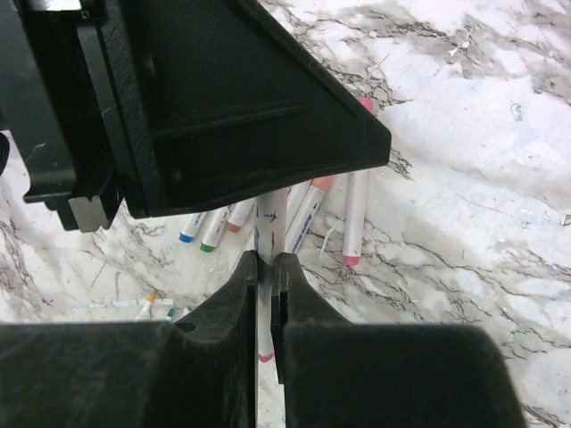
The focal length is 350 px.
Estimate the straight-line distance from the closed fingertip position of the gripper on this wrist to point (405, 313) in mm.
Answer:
145

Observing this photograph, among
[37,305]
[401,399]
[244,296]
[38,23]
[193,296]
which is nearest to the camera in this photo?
[401,399]

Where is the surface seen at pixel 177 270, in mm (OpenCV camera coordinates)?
(-94, 47, 301)

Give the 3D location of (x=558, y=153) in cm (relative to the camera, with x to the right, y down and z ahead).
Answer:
(17.9, -4.1, 22.9)

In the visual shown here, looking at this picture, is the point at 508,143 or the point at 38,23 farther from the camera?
the point at 508,143

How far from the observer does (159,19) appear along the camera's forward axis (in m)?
0.085

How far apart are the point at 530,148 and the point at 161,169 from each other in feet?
0.802

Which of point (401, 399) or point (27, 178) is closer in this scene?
point (401, 399)

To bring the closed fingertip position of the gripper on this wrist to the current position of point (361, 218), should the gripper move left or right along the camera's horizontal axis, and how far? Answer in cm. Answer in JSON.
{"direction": "right", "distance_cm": 6.1}

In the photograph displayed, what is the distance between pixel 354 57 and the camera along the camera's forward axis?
26.9 centimetres

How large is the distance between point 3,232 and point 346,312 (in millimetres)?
355

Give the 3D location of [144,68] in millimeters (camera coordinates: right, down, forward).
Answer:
(-35, -36, 85)

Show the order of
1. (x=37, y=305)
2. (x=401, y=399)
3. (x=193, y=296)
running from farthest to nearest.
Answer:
(x=37, y=305) → (x=193, y=296) → (x=401, y=399)

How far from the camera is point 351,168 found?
0.122 metres

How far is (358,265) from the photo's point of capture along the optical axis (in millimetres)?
260

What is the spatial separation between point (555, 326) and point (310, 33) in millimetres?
273

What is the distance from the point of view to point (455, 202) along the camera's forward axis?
244mm

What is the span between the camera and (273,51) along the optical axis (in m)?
0.096

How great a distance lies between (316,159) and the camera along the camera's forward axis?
0.381 ft

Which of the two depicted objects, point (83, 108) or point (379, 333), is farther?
point (83, 108)

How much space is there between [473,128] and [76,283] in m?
0.363

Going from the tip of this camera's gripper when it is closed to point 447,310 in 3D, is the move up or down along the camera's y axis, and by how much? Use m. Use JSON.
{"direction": "down", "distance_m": 0.048}

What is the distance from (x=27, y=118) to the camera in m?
0.074

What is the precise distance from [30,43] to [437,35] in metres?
0.264

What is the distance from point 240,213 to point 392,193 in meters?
0.117

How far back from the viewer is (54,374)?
31 millimetres

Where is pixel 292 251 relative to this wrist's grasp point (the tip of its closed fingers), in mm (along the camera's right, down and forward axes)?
(11, 9, 116)
